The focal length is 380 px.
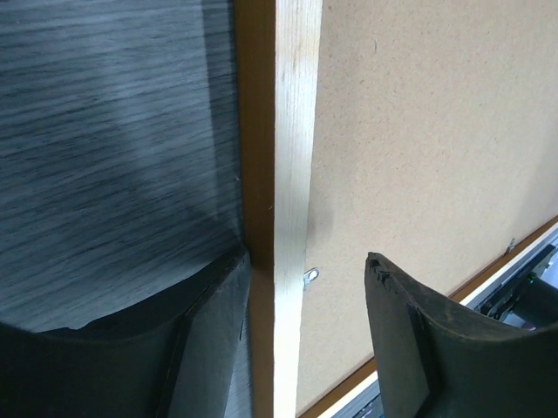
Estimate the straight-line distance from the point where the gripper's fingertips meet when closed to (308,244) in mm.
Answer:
13

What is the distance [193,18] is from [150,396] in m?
0.088

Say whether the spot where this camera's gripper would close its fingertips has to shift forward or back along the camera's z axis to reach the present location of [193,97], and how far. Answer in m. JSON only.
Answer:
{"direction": "back", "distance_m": 0.039}

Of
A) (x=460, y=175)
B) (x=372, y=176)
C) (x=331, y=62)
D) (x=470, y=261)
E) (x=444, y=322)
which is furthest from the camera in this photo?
(x=470, y=261)

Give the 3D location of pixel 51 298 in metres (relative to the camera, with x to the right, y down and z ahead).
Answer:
(-0.066, 0.026, 0.114)

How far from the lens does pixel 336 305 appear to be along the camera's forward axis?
0.657ft

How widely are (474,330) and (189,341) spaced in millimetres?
59

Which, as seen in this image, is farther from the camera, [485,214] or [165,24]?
[485,214]

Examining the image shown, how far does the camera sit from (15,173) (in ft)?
0.307

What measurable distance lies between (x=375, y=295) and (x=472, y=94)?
134 millimetres

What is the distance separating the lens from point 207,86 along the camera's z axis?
111 mm

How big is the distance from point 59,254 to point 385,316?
0.092 meters

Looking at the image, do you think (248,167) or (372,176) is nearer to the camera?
(248,167)

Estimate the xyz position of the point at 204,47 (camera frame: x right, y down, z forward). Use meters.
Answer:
(-0.020, -0.044, 0.105)

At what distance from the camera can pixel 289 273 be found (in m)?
0.150

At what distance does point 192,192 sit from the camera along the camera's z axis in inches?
4.93

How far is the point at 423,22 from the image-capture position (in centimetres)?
14.1

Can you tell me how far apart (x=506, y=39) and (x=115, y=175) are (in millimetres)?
196

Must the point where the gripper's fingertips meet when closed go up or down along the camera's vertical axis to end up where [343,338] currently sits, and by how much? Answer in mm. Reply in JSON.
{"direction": "down", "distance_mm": 59}

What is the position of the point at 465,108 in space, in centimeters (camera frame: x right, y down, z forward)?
(9.8, -5.3, 19.0)

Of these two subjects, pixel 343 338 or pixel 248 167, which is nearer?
pixel 248 167

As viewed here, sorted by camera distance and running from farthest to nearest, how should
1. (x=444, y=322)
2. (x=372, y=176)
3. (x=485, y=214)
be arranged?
(x=485, y=214), (x=372, y=176), (x=444, y=322)

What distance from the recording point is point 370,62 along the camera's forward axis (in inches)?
5.30

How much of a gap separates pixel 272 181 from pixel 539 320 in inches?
20.96

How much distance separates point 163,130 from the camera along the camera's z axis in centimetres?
10.9

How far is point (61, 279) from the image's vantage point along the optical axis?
0.113m

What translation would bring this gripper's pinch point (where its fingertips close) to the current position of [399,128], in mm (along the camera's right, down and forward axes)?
(45, -55, 15)
